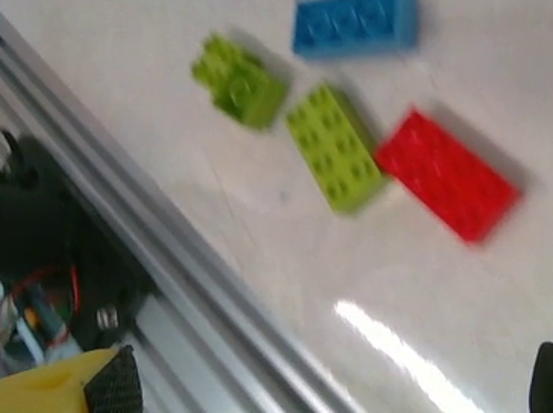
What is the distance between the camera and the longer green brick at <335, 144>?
291 millimeters.
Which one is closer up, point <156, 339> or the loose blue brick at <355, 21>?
The loose blue brick at <355, 21>.
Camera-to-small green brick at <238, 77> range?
338 millimeters.
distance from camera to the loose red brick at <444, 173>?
257 millimeters.
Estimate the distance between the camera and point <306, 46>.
312 millimeters.
